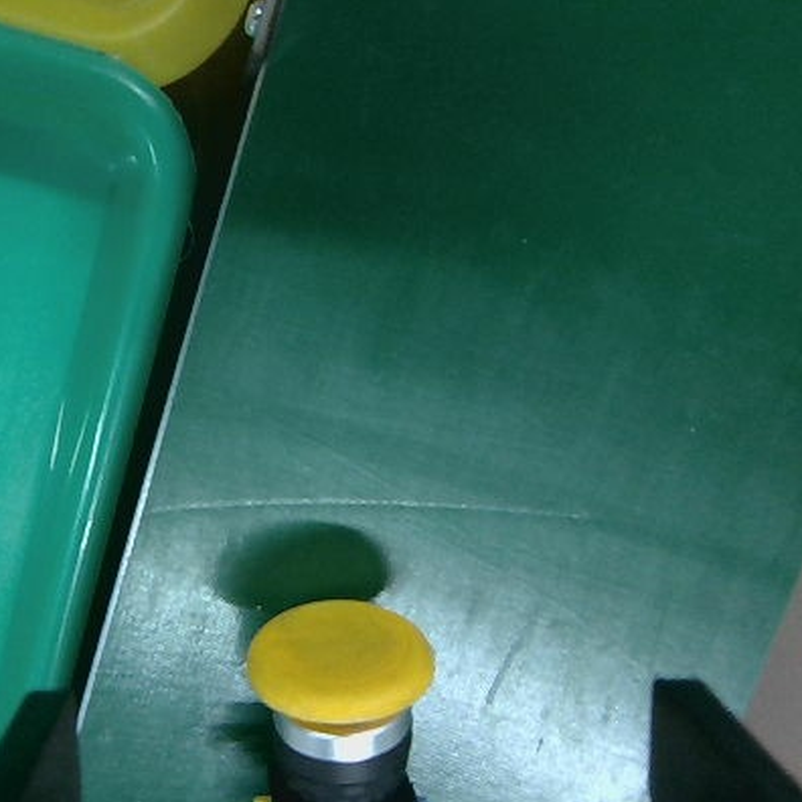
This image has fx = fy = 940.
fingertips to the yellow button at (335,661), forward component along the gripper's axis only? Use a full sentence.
The along-axis distance from the fingertips to the yellow button at (335,661) works out to 3.5 cm.
